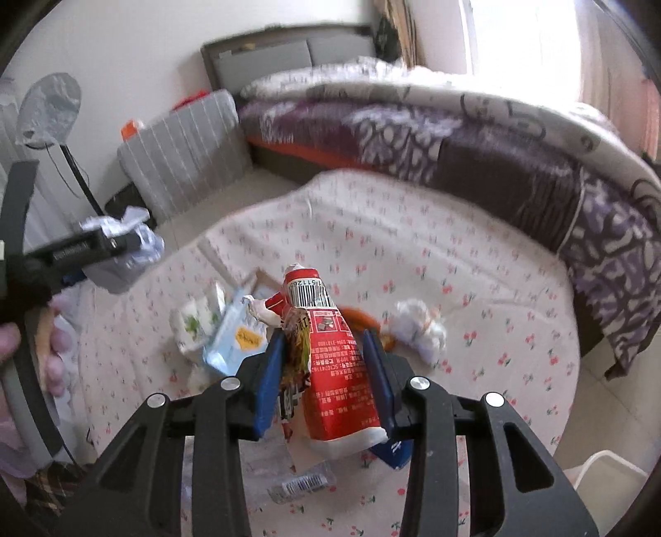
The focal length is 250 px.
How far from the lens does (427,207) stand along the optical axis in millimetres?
369

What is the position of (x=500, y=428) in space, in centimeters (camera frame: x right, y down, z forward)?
(5.0, 4.5, 5.0)

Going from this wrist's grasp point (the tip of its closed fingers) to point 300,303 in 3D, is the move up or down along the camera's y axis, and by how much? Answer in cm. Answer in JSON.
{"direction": "up", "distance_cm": 2.2}

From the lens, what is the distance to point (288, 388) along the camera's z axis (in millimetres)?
107

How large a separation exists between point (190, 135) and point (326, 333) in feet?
4.423

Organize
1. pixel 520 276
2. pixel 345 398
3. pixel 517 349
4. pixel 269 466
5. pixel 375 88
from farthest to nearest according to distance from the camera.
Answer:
1. pixel 375 88
2. pixel 520 276
3. pixel 517 349
4. pixel 269 466
5. pixel 345 398

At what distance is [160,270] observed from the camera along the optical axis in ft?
1.337

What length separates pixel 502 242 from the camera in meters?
0.296

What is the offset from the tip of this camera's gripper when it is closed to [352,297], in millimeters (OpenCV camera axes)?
(30, -9, 162)

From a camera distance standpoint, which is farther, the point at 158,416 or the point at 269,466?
the point at 269,466

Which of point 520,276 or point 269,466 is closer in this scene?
point 269,466

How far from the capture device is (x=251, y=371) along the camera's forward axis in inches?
3.36

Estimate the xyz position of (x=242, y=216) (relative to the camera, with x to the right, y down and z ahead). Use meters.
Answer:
(-0.161, -0.111, 0.468)

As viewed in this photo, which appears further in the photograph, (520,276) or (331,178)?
(331,178)

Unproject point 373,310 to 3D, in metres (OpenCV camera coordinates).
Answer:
(0.053, 0.040, 0.275)

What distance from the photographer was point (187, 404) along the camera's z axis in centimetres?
6.8

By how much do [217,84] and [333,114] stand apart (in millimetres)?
1200

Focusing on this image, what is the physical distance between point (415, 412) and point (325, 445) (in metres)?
0.043

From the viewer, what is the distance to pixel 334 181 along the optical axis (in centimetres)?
48.7

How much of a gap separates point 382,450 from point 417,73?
1845mm

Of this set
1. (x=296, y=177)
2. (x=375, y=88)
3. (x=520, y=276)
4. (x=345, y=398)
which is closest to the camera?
(x=345, y=398)

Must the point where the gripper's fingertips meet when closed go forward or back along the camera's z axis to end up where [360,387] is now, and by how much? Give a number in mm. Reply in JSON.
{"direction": "back", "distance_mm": 28}

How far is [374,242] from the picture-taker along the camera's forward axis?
1.103ft

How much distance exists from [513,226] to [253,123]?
1.142 meters

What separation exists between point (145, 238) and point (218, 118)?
1.216m

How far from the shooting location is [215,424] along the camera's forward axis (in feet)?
0.185

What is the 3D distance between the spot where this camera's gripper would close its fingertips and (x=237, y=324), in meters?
0.146
